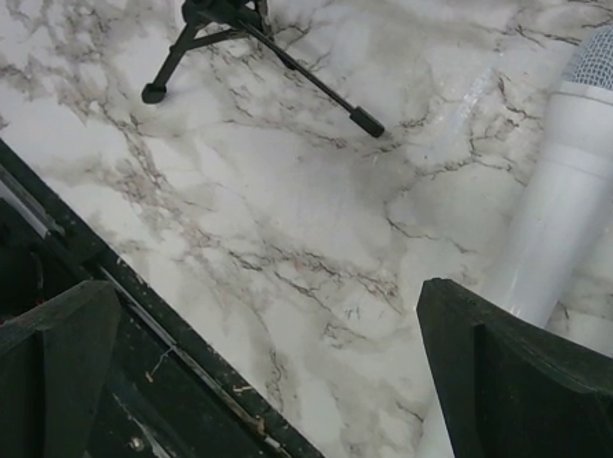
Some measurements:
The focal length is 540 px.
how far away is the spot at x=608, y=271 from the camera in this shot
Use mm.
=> Around 265 millimetres.
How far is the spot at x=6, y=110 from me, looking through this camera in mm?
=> Looks like 527 millimetres.
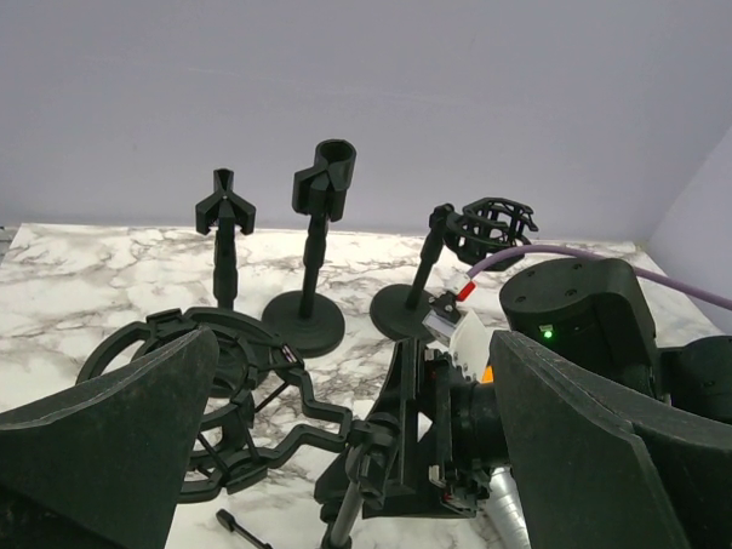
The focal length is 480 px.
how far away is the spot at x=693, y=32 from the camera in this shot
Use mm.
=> Around 701 millimetres.
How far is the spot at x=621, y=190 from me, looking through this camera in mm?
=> Looks like 888 millimetres.
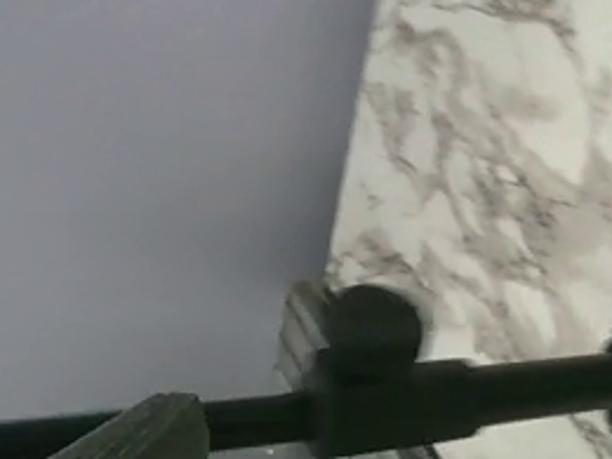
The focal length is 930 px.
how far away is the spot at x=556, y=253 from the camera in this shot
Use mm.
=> Around 370 millimetres.
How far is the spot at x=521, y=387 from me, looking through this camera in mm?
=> Looks like 204 millimetres.
